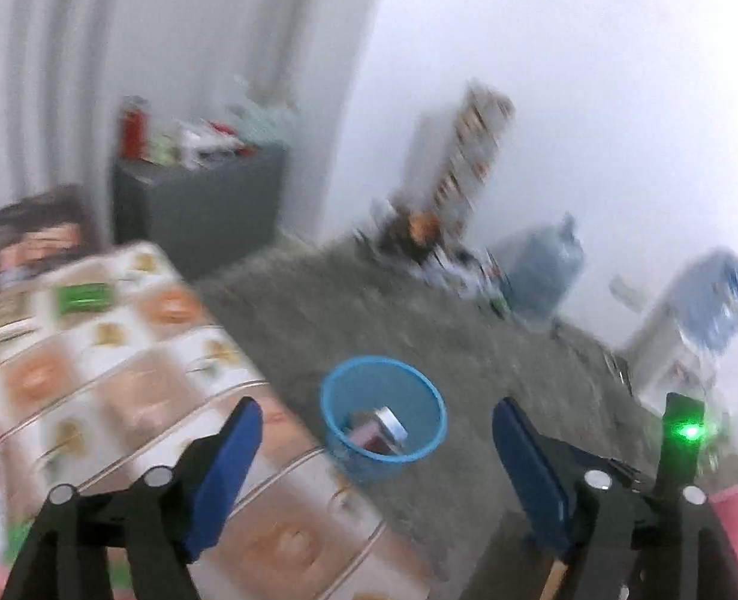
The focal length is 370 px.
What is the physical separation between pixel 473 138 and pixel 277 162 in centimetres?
77.3

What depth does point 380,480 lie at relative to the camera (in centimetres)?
81.3

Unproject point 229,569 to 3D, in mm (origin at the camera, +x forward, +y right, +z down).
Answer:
(211, -107, 202)

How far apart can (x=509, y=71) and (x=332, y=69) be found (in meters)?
0.760

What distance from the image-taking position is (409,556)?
0.854 ft

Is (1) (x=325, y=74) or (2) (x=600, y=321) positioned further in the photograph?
(2) (x=600, y=321)

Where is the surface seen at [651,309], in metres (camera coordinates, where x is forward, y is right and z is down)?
(1.372, 1.334, 0.030)

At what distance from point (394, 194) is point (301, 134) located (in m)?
0.657

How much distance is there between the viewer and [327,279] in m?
1.412

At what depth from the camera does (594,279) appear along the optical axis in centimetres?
148.3

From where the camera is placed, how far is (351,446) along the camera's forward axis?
0.686 m

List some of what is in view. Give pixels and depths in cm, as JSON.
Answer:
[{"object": "grey concrete floor", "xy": [433, 316], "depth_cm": 140.2}]

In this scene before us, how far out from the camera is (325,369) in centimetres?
105.6

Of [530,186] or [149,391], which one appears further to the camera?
[530,186]

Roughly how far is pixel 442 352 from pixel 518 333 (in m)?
0.434

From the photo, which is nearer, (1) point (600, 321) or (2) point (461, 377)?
(2) point (461, 377)

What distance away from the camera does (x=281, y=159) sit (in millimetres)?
1224

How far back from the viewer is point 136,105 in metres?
0.858
